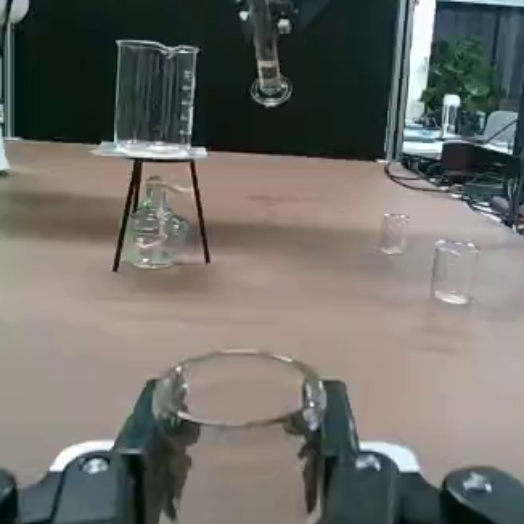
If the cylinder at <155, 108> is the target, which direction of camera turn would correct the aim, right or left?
left
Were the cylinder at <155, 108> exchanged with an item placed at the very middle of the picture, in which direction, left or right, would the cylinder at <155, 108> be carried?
right
